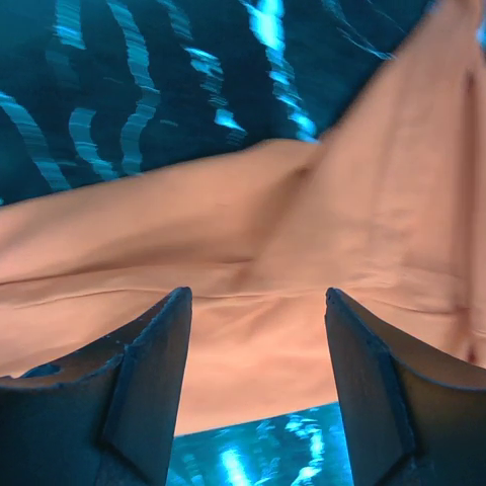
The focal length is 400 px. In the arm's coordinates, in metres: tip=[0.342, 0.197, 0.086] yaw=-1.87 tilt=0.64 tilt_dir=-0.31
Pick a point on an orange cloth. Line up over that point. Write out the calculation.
Orange cloth: at (415, 210)
Where the gripper would land: (256, 262)
Gap right in the picture ≈ 0.079 m
Gap up in the picture ≈ 0.024 m
Picture right, in the arm's axes = (cos(yaw), sin(yaw)) = (cos(-1.87), sin(-1.87)) = (-0.295, -0.956)
Picture up, in the arm's axes = (-sin(yaw), cos(yaw)) = (0.956, -0.295)
Move = gap right · picture right + gap up · picture up = 0.079 · (-0.295, -0.956) + 0.024 · (0.956, -0.295) = (0.000, -0.083) m
Goal = tip + move = (0.342, 0.197) + (0.000, -0.083) = (0.342, 0.114) m
Distance to move = √(0.000² + (-0.083)²) = 0.083 m
Lined up already (within 0.02 m)? 0.083 ≥ 0.02, so no
